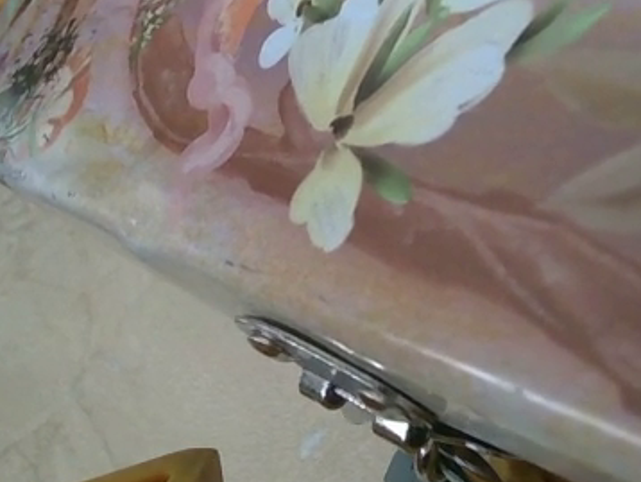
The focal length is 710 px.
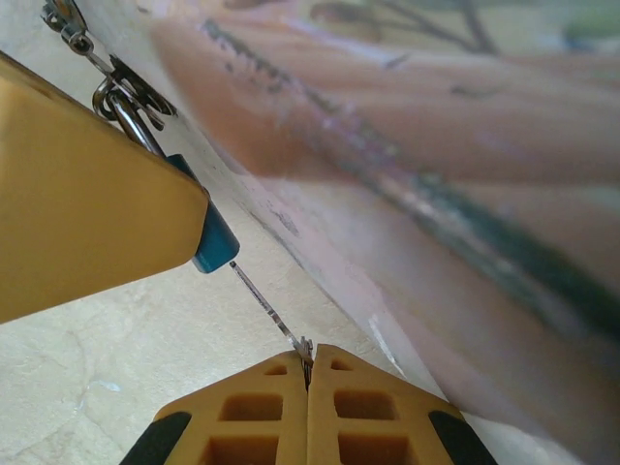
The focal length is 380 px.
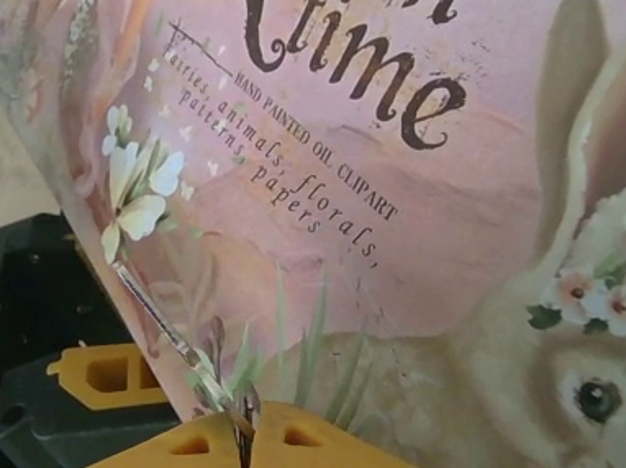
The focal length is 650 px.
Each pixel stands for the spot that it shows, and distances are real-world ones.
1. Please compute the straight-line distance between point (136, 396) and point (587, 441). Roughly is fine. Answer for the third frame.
0.09 meters
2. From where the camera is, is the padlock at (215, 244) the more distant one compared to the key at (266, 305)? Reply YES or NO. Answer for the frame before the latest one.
NO
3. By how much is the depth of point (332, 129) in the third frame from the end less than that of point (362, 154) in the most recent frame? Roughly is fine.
0.04 meters
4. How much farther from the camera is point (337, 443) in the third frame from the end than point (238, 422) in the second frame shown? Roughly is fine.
0.09 meters
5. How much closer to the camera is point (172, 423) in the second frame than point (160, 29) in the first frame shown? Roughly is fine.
0.03 meters
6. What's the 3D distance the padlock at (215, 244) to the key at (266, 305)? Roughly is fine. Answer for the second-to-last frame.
0.08 meters
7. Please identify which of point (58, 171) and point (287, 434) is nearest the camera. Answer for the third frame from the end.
point (58, 171)
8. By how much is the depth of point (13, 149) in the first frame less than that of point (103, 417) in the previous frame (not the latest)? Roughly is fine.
0.07 meters
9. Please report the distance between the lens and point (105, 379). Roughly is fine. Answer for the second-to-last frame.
0.18 meters
